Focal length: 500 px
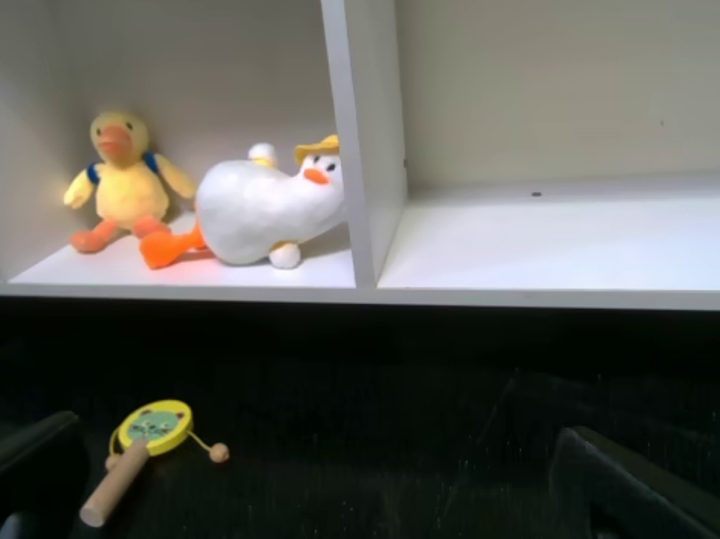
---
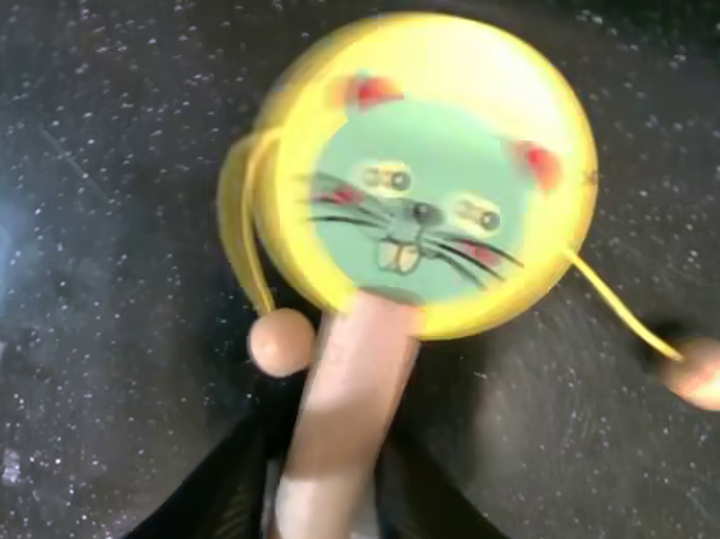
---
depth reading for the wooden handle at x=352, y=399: 73 mm
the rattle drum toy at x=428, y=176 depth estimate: 67 mm
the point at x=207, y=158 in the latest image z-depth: 83 mm
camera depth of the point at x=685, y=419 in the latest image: 97 mm
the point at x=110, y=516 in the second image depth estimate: 96 mm
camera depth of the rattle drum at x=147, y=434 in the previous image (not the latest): 330 mm
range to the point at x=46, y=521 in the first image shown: 80 mm
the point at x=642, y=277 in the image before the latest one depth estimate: 307 mm
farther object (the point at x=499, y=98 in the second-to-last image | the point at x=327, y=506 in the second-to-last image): the point at x=499, y=98 in the second-to-last image
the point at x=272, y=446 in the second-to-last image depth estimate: 330 mm
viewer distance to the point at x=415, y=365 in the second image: 92 mm
